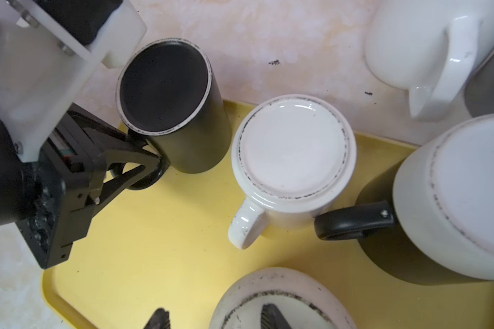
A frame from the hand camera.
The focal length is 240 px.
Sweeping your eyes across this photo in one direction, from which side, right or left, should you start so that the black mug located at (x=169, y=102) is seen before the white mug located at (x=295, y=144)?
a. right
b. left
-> b
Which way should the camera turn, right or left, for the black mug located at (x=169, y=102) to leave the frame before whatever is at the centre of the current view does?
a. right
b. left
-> a
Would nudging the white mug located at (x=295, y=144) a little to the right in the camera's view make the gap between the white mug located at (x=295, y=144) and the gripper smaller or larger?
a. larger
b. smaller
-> a
